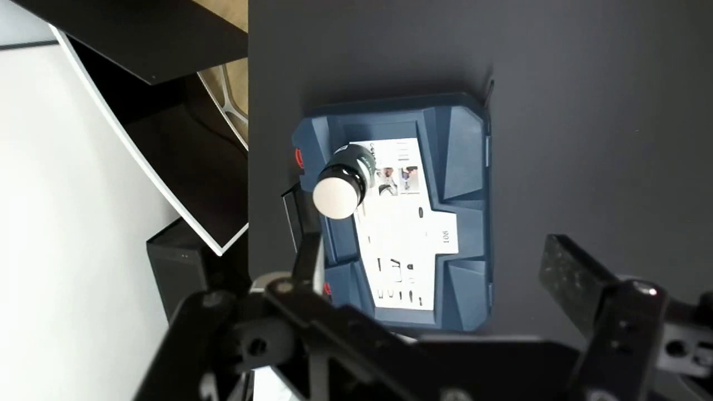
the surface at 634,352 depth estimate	3.3 in
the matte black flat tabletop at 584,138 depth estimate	22.7 in
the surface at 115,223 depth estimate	49.9 in
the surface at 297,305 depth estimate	4.2 in
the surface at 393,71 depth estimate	23.7 in
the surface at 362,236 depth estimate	25.1 in
